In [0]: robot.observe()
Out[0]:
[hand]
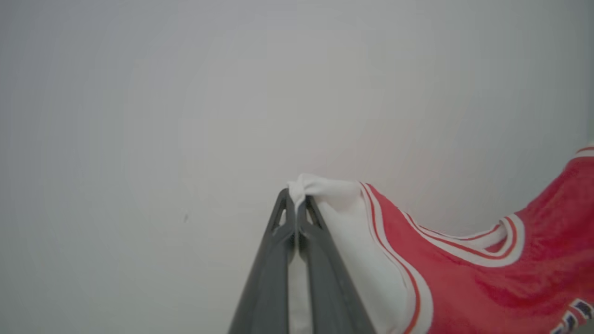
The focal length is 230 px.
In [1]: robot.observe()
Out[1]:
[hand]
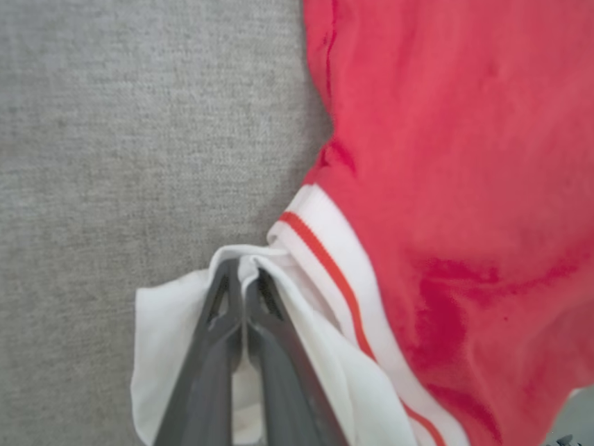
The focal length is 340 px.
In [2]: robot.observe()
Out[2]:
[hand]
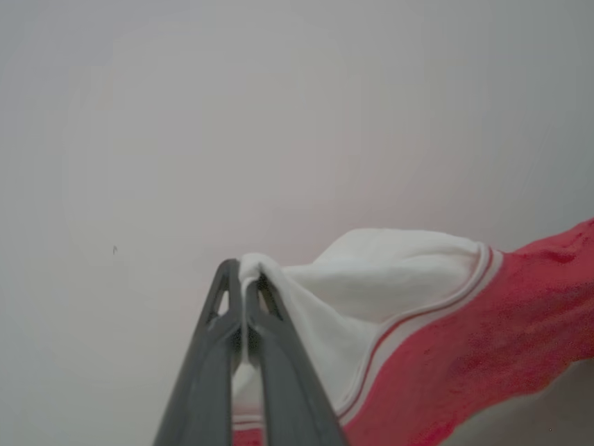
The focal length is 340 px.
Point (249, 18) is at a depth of 35.0 cm.
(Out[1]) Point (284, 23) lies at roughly 10.1 cm from the camera.
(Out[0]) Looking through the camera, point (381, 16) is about 35.7 cm away.
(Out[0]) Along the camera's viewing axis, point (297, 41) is 34.2 cm out.
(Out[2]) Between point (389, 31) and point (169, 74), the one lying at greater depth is point (389, 31).
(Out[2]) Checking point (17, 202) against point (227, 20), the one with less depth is point (17, 202).
